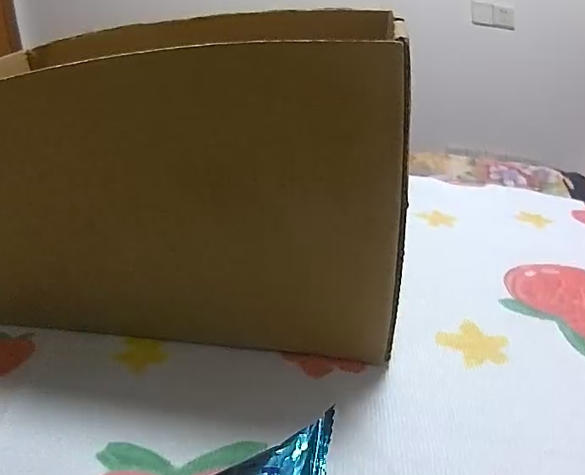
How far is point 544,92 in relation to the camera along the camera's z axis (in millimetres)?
1882

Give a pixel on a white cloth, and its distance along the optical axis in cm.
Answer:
[514, 421], 17.1 cm

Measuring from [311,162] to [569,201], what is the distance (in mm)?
283

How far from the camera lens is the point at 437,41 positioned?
188.2 cm

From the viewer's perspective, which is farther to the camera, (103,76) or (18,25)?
(18,25)

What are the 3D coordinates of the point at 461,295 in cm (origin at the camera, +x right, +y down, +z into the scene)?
(8.3, 2.5, 24.6)

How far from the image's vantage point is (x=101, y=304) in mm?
210

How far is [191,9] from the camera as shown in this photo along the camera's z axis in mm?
1953

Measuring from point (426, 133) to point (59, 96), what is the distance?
6.648ft

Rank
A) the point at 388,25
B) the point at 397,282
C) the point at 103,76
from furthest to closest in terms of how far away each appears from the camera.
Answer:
1. the point at 388,25
2. the point at 397,282
3. the point at 103,76

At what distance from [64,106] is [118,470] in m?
0.13

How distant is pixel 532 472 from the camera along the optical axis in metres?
0.15

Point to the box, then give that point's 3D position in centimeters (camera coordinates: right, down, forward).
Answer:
(149, 192), at (-4.9, -1.7, 18.0)

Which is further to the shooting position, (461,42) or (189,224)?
(461,42)

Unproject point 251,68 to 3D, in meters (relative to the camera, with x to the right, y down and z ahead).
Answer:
(-0.011, -0.051, 0.152)

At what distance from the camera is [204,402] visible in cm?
18.3

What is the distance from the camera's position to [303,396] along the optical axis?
0.610 ft

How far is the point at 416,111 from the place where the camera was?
2.02 m

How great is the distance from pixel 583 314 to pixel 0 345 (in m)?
0.29
